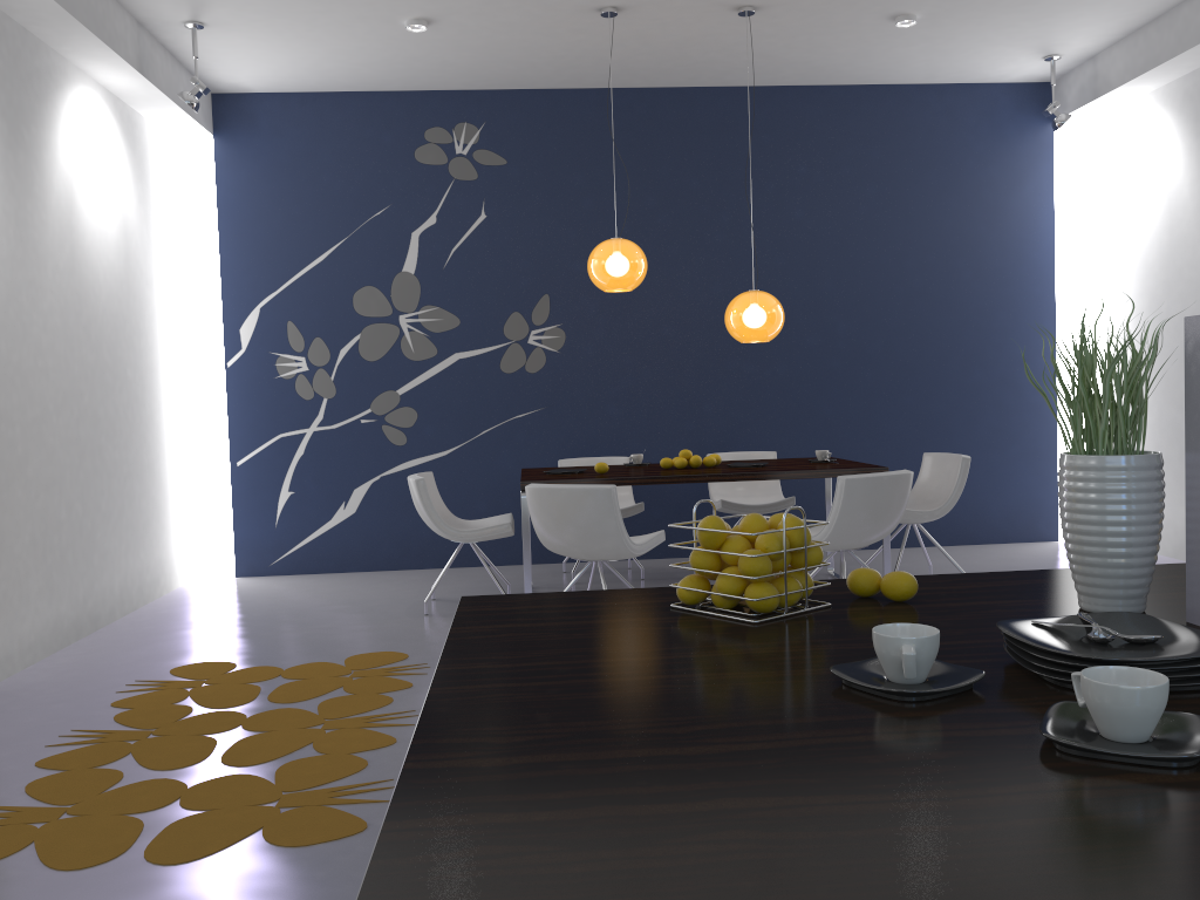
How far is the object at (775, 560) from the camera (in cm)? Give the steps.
Opposite edges: (761, 553), (790, 553)
Real size ≈ 4.8 cm
Size in pixels = 790 − 761 = 29 px
Focal length ≈ 1040 px
Depth = focal length × real size ÷ size in pixels = 1040 × 4.8 ÷ 29 = 172.1 cm
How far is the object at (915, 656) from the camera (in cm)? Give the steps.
Opposite edges: (831, 671), (983, 671)
Real size ≈ 18.3 cm
Size in pixels = 983 − 831 = 152 px
Depth = focal length × real size ÷ size in pixels = 1040 × 18.3 ÷ 152 = 125.2 cm
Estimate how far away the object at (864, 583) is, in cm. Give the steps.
Opposite edges: (846, 581), (881, 581)
Real size ≈ 6.1 cm
Size in pixels = 881 − 846 = 35 px
Depth = focal length × real size ÷ size in pixels = 1040 × 6.1 ÷ 35 = 181.3 cm
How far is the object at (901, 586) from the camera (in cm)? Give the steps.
Opposite edges: (880, 586), (918, 586)
Real size ≈ 6.4 cm
Size in pixels = 918 − 880 = 38 px
Depth = focal length × real size ÷ size in pixels = 1040 × 6.4 ÷ 38 = 175.2 cm
